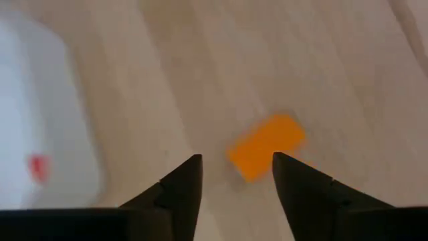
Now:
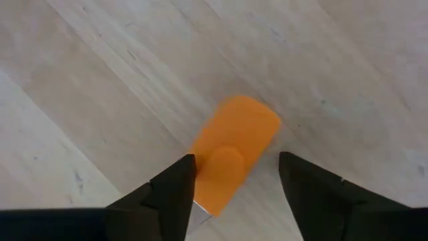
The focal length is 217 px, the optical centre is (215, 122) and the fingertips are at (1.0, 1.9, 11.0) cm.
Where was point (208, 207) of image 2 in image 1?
[244, 172]
